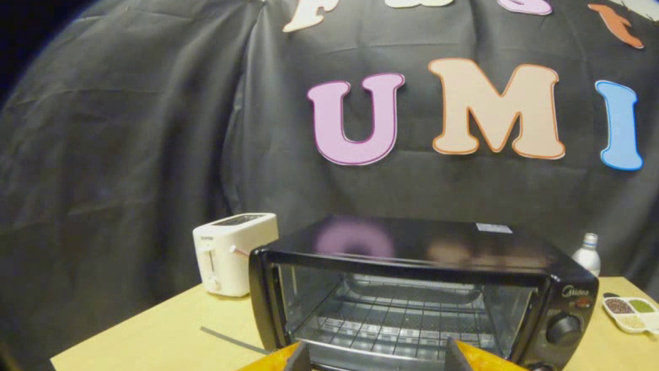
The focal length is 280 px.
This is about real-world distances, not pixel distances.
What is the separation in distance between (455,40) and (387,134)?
389 mm

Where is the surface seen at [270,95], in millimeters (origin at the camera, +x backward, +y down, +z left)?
(-882, -353, 207)

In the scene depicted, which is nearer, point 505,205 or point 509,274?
point 509,274

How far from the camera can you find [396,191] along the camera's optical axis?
71.6 cm

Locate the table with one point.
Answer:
(125, 354)

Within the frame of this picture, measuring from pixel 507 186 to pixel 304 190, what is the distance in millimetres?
574

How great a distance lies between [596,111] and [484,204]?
471mm

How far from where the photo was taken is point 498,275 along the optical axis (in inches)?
6.83

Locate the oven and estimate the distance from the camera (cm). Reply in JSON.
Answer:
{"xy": [420, 305], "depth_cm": 37.4}

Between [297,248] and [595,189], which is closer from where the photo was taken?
[297,248]

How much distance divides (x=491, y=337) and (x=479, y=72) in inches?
27.56

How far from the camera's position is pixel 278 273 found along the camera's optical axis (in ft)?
0.872

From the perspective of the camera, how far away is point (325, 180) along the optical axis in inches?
31.94

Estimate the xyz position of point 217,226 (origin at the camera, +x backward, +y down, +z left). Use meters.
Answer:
(-0.538, 0.085, 0.234)

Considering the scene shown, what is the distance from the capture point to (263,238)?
1.922 feet

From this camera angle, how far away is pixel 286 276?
10.95 inches

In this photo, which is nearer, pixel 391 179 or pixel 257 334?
pixel 257 334

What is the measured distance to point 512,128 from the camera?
57.5cm

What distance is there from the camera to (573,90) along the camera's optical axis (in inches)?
19.12
